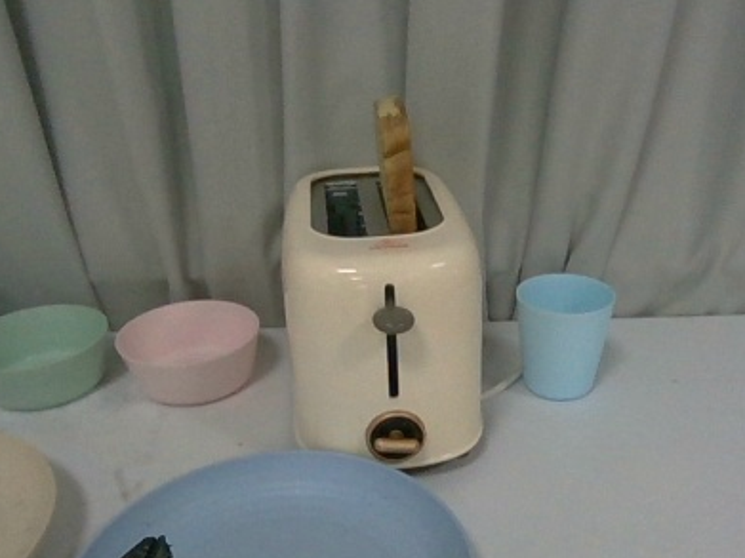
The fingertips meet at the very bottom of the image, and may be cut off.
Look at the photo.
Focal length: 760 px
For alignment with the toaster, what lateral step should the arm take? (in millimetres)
12 millimeters left

